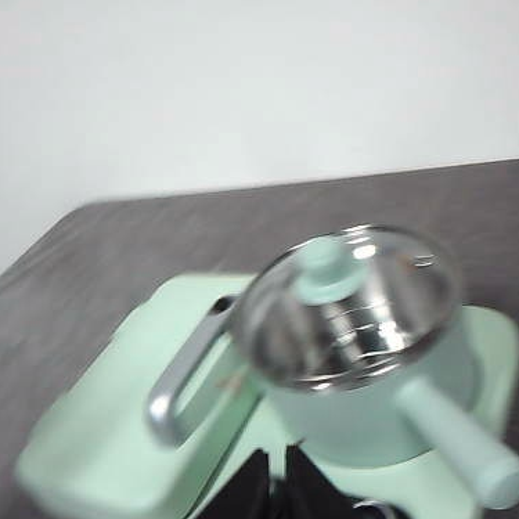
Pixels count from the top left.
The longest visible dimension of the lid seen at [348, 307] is 15.0 cm.
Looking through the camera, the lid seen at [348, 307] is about 41.5 cm away.
